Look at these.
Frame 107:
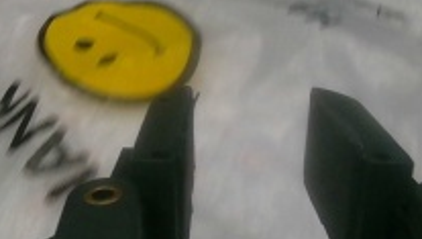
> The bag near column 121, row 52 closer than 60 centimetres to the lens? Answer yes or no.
yes
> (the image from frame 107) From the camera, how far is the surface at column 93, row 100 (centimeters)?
25.3 centimetres
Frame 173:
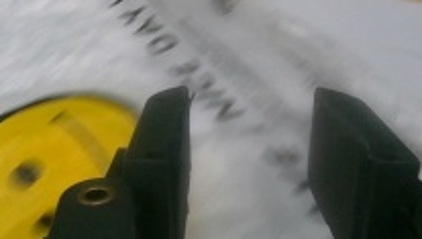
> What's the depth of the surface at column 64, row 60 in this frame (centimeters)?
25.4 centimetres
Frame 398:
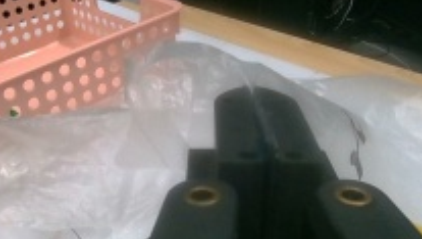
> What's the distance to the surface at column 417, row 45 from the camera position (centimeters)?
190.6 centimetres
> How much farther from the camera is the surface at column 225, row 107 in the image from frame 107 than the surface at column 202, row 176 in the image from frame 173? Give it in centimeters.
4.0 centimetres
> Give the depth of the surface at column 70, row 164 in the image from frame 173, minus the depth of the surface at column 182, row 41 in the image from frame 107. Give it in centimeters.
-6.8 centimetres
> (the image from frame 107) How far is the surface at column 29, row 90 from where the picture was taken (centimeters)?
26.2 centimetres
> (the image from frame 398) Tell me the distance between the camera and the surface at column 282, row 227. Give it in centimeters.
8.0 centimetres
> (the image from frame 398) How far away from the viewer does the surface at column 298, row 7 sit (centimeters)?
176.3 centimetres
